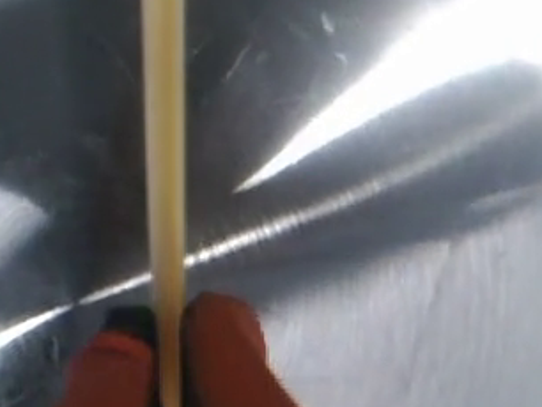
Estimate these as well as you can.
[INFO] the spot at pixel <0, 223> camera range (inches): 6
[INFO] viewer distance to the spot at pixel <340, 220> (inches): 7
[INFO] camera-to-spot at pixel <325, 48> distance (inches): 6
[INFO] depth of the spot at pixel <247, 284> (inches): 7
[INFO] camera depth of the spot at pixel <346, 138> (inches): 6
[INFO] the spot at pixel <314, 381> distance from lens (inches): 7
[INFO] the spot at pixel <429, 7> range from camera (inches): 6
